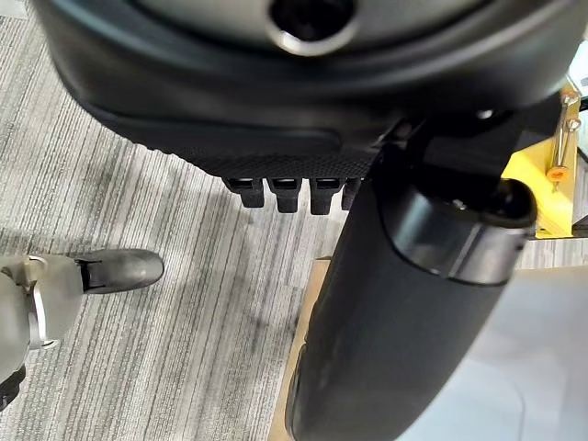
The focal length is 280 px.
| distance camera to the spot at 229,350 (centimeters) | 53.8 |
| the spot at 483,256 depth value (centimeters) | 5.7 |
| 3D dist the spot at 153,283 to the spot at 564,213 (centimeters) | 98.6 |
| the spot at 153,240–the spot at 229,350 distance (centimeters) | 24.9 |
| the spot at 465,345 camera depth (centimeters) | 7.1 |
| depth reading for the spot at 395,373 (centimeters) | 7.5 |
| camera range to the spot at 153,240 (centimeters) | 49.2 |
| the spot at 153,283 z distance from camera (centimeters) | 49.0 |
